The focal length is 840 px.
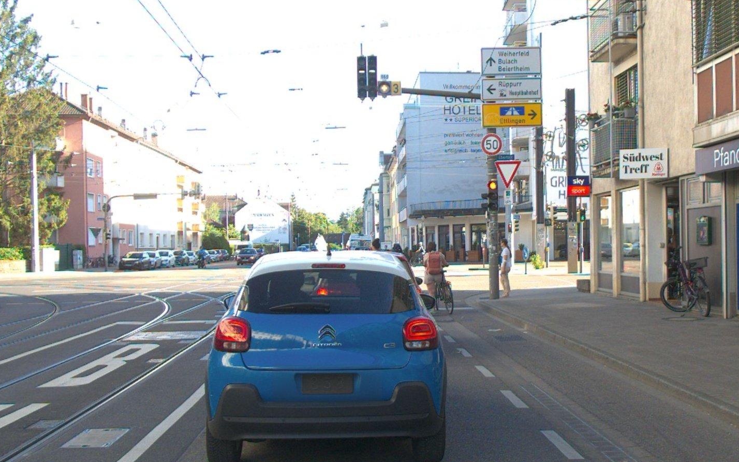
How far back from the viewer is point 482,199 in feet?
243

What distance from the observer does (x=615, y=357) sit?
10.4m

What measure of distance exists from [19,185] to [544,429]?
2747 inches

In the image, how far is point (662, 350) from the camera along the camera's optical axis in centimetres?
1080

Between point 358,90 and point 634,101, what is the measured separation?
7530 millimetres

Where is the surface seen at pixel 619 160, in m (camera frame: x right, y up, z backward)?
(5.75, 1.53, -18.93)

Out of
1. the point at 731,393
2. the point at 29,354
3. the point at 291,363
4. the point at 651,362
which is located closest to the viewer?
the point at 291,363

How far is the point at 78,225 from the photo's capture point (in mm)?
70076

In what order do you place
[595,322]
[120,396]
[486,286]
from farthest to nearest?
[486,286], [595,322], [120,396]

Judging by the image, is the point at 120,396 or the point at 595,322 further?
the point at 595,322

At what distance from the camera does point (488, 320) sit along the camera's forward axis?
17.7 metres

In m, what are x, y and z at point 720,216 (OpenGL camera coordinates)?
(6.49, 0.26, -15.12)

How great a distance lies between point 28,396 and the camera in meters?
8.79

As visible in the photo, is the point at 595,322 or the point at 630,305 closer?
the point at 595,322

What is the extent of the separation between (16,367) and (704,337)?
31.0 feet

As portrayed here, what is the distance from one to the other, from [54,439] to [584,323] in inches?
398

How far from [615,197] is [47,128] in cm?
4874

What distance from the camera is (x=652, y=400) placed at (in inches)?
326

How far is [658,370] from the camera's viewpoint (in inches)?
365

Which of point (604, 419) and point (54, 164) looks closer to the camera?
point (604, 419)

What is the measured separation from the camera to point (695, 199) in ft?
53.4

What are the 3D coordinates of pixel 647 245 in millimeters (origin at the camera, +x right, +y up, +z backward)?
(6302, -306, -18650)

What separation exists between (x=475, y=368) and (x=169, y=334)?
644 cm
